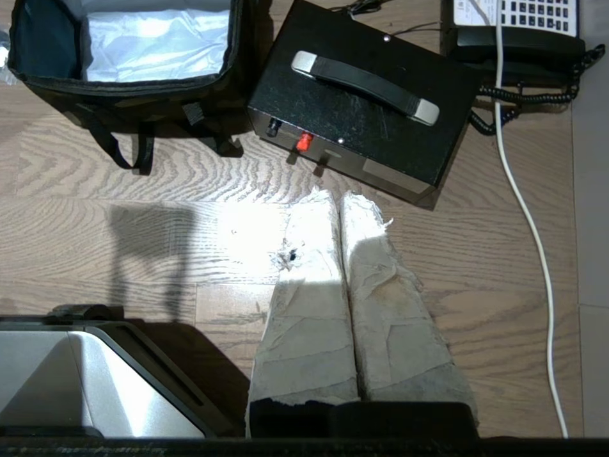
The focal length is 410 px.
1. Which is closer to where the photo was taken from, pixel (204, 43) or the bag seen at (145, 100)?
the bag seen at (145, 100)
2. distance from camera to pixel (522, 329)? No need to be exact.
65 cm
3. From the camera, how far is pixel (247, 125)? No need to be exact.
69 cm
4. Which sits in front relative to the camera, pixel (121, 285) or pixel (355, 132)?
pixel (355, 132)
